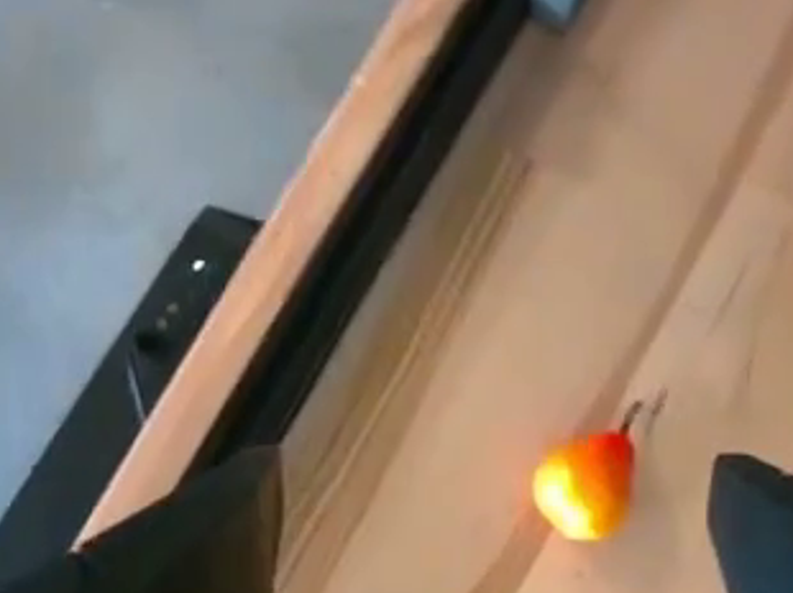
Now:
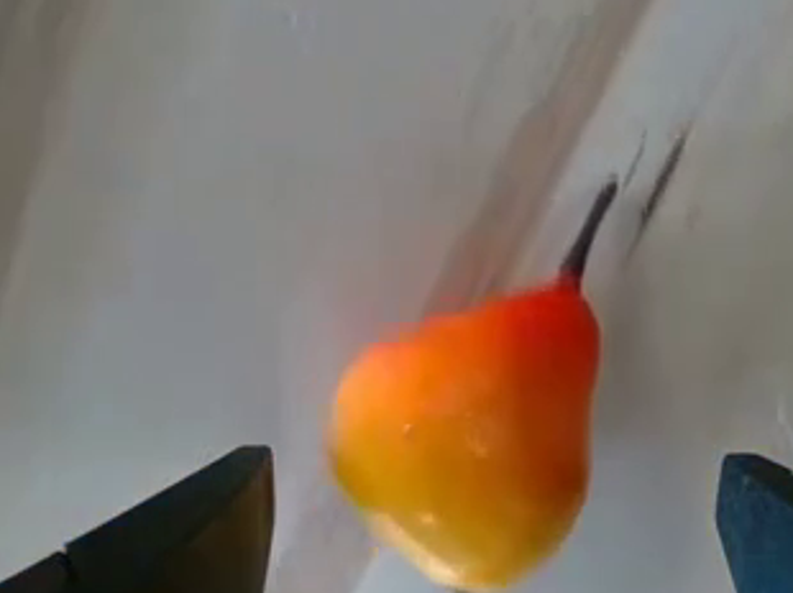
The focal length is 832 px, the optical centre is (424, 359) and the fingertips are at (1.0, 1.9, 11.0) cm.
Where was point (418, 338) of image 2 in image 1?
[567, 447]
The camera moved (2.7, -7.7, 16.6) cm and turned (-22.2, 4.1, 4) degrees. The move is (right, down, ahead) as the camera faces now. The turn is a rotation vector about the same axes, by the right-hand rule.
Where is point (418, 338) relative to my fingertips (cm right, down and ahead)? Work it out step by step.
Match in image 1: (567, 447)
Lens distortion: small
With the camera's turn undone = (567, 447) rotated by (22.2, -4.1, -4) degrees = (504, 110)
Shift in y = 110 - 338 = -228 px
Pixels from centre = 110 - 359 = -249 px
Depth = (focal length * move down - pixels from centre * move ahead) / shift = (832 * (-7.7) - (-249) * 16.6) / (-228) = (-6406.4 - (-4133.4)) / (-228) = -2273 / (-228) = 10.0 cm
Right of the camera = (x - centre x) * depth / focal length = (418 - 424) * 10.0 / 832 = -0.1 cm
Down from the camera = (y - centre y) * depth / focal length = (338 - 359) * 10.0 / 832 = -0.3 cm
From the fingertips = (right, down, depth) - fingertips = (-0.1, -0.3, 10.0) - (1.0, 1.9, 11.0) = (-1.1, -2.2, -1.0) cm
Between the fingers? no
